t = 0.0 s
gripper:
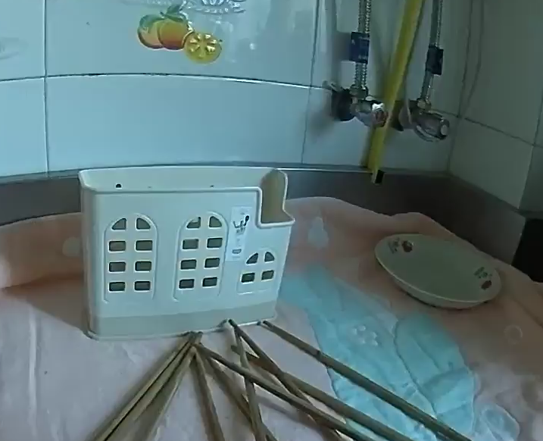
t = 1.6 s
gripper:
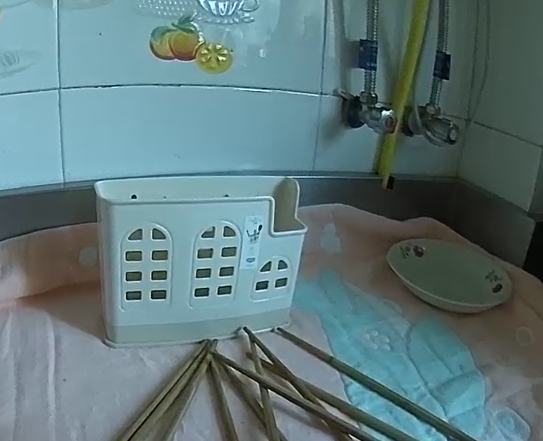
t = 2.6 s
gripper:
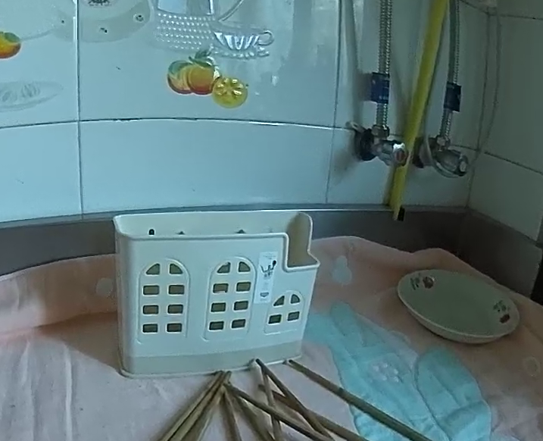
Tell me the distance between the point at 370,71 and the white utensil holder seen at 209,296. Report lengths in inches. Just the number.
16.1

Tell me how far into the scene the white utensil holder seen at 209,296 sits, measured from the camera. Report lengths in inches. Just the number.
15.9

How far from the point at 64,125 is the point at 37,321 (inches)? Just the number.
8.4

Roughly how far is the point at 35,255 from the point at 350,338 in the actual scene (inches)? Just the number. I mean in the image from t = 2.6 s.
14.7

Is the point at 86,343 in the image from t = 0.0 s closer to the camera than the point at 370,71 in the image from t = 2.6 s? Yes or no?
yes

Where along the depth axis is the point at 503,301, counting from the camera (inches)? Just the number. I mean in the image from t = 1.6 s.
21.6

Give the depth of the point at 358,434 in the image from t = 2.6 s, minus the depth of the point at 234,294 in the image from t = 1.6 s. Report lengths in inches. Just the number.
-2.4

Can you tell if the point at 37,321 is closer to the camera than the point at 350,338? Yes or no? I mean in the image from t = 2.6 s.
yes

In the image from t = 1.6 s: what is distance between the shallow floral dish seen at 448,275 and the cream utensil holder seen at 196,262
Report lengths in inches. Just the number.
15.8

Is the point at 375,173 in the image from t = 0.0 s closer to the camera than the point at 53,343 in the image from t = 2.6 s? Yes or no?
no

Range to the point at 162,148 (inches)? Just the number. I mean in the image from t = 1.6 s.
20.8

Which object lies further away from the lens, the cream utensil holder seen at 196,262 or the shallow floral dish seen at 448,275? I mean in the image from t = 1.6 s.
shallow floral dish

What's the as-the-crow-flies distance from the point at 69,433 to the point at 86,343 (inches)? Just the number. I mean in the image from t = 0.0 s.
4.3

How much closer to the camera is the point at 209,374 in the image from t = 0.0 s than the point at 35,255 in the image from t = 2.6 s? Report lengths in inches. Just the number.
3.4

